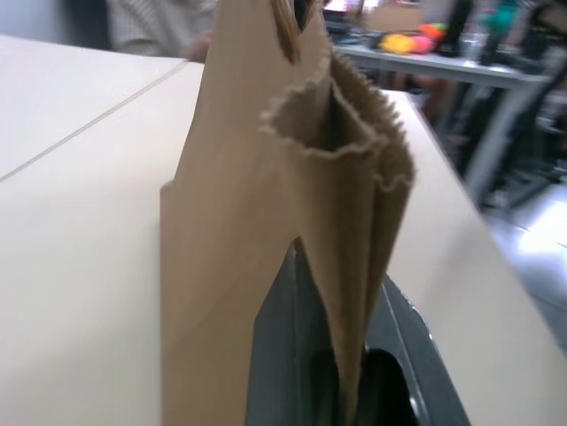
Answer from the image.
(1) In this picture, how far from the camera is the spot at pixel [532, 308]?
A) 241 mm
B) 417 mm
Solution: A
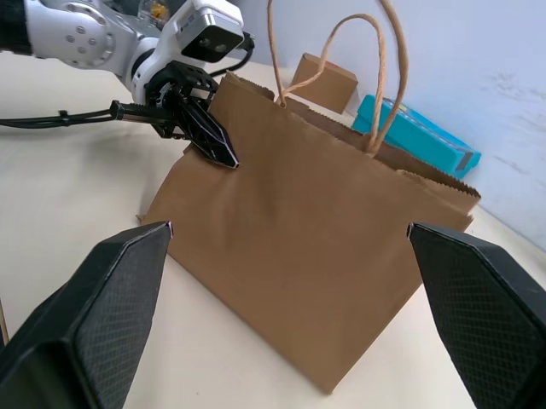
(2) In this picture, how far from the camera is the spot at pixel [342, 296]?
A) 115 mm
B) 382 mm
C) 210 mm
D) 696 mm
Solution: C
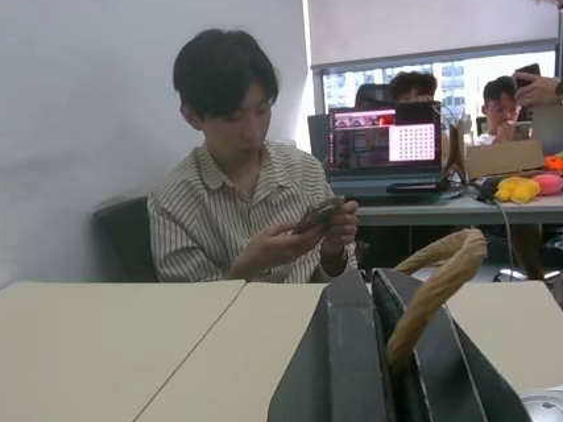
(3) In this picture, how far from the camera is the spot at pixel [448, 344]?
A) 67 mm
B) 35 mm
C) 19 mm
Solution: A
